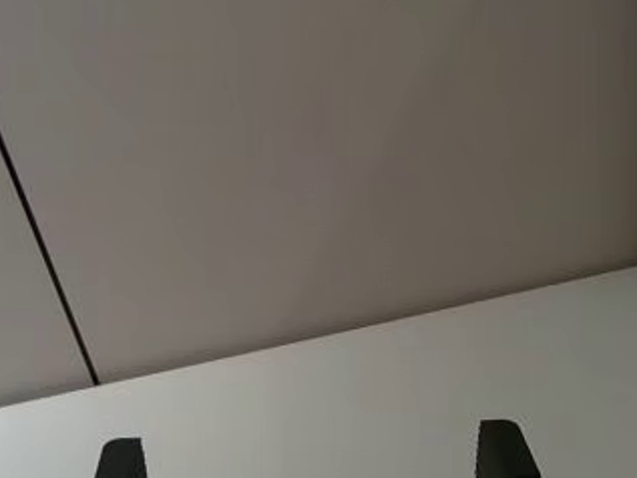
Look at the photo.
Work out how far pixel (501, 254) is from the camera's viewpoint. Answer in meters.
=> It's 0.572m away.
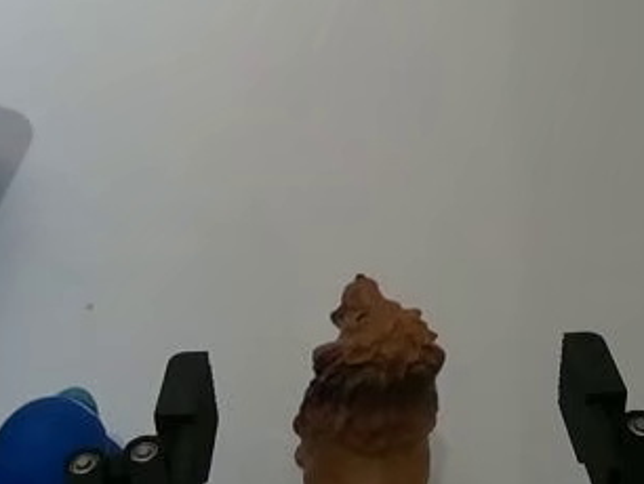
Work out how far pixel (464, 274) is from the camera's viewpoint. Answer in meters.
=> It's 0.288m away.
